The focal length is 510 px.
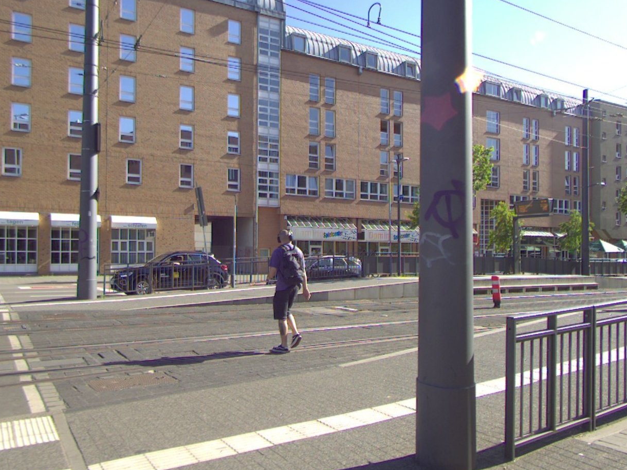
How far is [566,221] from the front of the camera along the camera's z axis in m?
52.9

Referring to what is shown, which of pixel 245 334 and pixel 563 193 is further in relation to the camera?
pixel 563 193

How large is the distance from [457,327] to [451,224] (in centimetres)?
65

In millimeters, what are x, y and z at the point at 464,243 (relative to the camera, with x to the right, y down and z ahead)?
(977, 53, 3464)

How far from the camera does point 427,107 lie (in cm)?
345

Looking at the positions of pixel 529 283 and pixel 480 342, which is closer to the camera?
pixel 480 342

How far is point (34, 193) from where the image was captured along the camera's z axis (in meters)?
30.5

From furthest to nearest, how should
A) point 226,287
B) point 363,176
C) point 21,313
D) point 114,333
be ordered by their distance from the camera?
point 363,176
point 226,287
point 21,313
point 114,333

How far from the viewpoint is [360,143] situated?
46.0m

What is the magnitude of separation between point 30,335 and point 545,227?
62.2m

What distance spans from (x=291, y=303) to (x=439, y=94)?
4.47 meters

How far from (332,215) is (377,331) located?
36.2 metres

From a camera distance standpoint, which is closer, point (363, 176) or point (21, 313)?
point (21, 313)

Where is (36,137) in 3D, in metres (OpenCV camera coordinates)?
(-17.67, -6.00, 30.60)

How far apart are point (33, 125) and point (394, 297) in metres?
26.5

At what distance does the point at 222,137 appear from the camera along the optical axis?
38223 mm

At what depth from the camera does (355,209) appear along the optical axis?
45.5 meters

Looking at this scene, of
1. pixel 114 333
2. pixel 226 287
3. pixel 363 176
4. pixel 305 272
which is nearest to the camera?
pixel 305 272

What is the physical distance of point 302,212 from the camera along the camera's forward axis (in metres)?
43.4

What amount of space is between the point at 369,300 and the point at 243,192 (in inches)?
1016

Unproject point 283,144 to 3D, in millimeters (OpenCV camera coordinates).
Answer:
(-2524, -7121, 41304)

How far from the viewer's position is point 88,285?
13.9 m

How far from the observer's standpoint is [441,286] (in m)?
3.42
